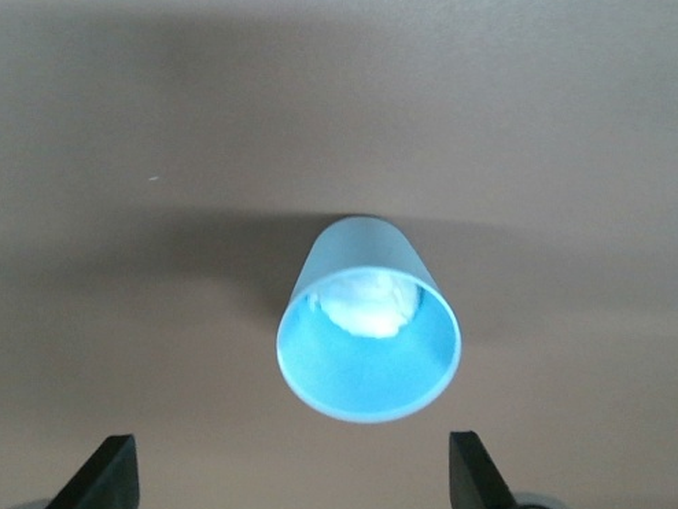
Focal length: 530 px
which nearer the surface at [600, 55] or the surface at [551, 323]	The surface at [600, 55]
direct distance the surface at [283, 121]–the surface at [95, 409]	22.7 centimetres
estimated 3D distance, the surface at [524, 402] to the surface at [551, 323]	5.9 centimetres
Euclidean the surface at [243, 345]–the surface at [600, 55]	24.0 centimetres
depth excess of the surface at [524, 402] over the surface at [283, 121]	7.5 centimetres
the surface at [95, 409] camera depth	34.1 centimetres
